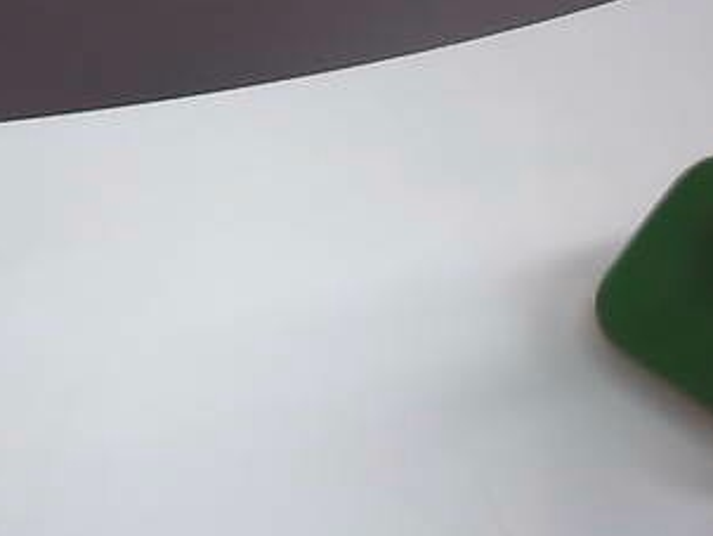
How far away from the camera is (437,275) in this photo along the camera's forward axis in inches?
17.49

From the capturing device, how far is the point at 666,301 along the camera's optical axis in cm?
39.9

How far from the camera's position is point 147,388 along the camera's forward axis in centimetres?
38.0

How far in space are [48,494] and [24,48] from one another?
605mm

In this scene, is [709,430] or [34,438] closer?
[34,438]

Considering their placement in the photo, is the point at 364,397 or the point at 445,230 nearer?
the point at 364,397

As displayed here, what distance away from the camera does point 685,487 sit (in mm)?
417

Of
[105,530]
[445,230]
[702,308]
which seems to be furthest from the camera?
[445,230]

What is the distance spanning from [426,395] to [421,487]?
3.8 cm

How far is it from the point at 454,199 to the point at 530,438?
0.371ft

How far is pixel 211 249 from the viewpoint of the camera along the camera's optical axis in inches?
16.59

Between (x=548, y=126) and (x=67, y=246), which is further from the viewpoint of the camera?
(x=548, y=126)

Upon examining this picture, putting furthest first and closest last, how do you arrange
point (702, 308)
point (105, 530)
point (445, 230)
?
1. point (445, 230)
2. point (702, 308)
3. point (105, 530)

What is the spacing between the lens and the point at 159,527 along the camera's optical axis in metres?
0.352

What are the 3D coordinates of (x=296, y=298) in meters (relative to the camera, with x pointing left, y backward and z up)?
(0.024, -0.419, -0.012)

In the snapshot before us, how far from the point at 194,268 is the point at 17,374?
0.081m

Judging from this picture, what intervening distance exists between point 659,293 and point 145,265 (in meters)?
0.192

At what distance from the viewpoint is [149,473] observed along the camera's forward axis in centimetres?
36.2

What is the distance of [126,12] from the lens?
0.879 metres

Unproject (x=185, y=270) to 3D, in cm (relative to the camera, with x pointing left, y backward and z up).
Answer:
(6.7, -41.3, -0.1)

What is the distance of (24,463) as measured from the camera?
352 mm

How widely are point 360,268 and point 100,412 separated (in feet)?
0.404

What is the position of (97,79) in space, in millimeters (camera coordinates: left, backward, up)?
(228, -932, 167)
